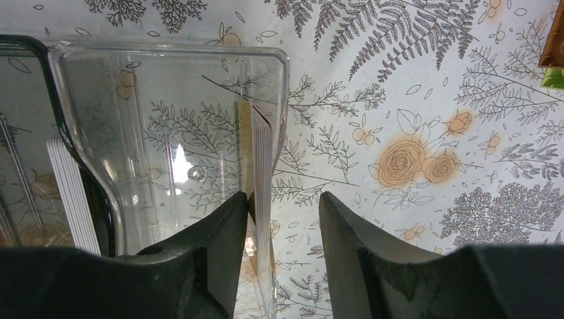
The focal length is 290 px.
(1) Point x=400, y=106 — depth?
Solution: 206 millimeters
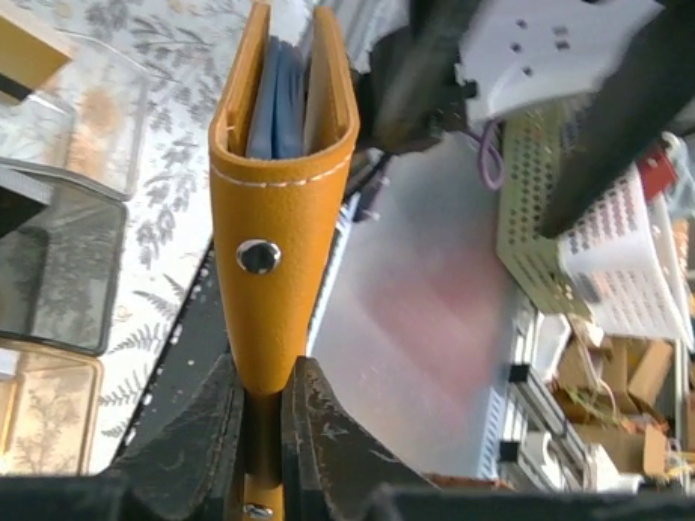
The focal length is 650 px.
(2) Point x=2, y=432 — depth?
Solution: 313 millimeters
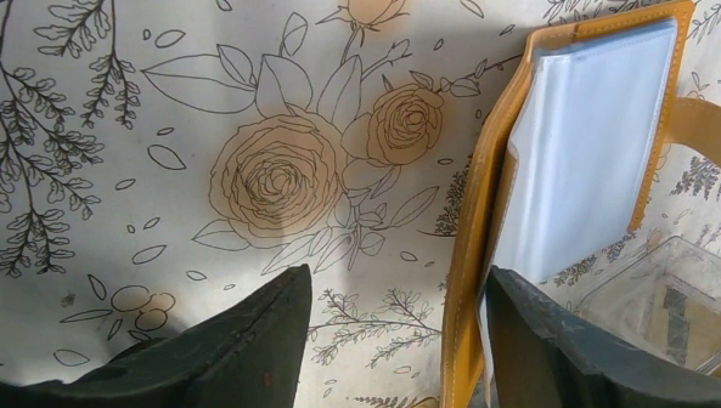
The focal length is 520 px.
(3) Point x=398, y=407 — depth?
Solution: 229 millimeters
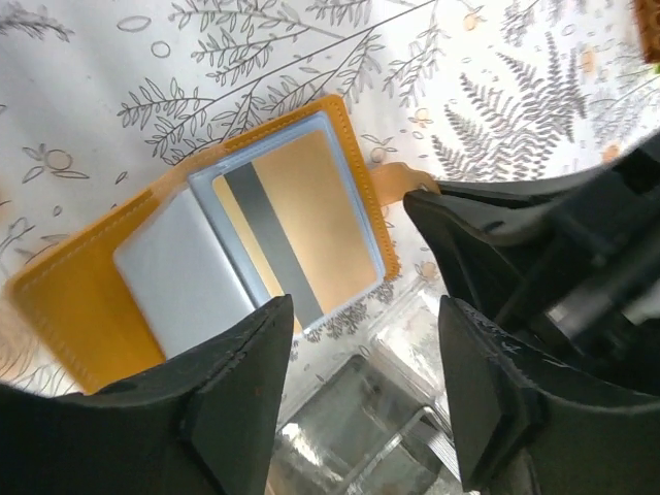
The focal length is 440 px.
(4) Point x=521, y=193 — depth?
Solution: 154 millimeters
